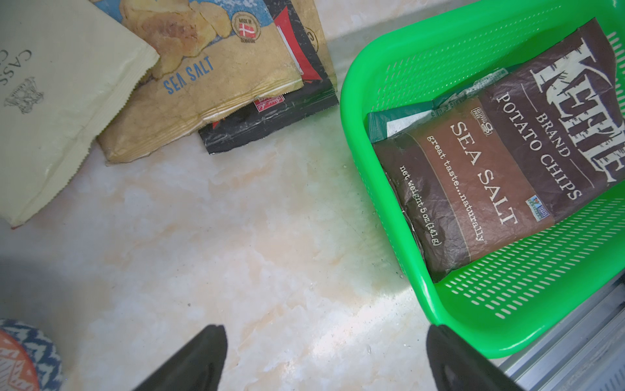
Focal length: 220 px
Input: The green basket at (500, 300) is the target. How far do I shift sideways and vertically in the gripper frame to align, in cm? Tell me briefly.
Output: Move 17.1 centimeters to the right and 8.0 centimeters down.
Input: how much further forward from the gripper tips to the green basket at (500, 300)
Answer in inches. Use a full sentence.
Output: The gripper's remaining advance to be level with the green basket at (500, 300) is 3.4 inches.
